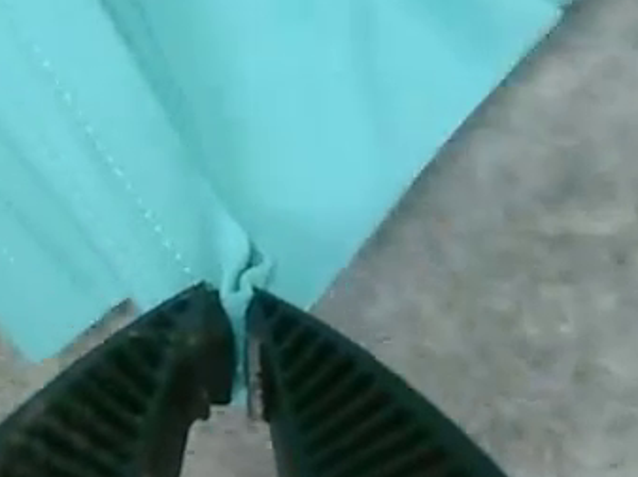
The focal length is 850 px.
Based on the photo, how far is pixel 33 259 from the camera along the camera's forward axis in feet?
0.507

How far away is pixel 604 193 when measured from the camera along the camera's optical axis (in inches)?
6.54

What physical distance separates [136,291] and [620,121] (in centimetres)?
9.3

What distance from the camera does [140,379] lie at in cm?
11.0

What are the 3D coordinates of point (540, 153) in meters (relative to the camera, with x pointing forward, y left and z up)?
(0.161, -0.041, 0.016)

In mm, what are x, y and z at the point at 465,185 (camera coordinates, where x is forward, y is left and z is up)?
(162, -27, 10)

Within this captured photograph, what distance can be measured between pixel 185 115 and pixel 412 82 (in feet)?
0.129

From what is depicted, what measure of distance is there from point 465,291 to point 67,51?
0.089 metres

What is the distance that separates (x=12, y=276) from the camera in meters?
0.156

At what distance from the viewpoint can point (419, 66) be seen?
14.5cm

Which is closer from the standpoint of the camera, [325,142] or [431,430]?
[431,430]

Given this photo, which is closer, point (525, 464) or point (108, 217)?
point (108, 217)

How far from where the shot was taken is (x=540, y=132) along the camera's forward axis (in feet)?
0.520

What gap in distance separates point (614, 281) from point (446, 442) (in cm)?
9.1

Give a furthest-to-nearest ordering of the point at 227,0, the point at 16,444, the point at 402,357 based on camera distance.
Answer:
1. the point at 402,357
2. the point at 227,0
3. the point at 16,444

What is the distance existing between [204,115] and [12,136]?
0.108 ft

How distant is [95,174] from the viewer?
14.7cm

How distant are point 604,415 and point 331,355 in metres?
0.100

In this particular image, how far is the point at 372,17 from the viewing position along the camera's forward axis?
141 millimetres

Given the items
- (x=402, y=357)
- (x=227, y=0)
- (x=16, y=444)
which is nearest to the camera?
(x=16, y=444)

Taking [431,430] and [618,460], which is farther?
[618,460]

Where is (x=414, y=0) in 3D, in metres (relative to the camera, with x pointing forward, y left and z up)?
(0.141, -0.016, 0.039)

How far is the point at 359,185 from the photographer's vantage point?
153 mm
